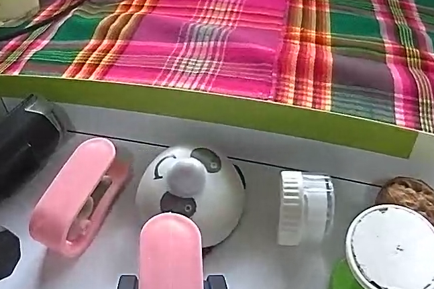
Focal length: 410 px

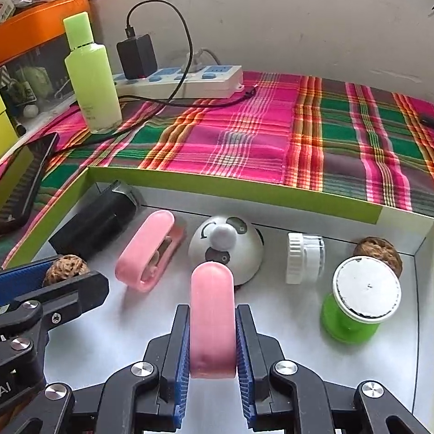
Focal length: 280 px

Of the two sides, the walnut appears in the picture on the right.
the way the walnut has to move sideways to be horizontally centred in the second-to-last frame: left.
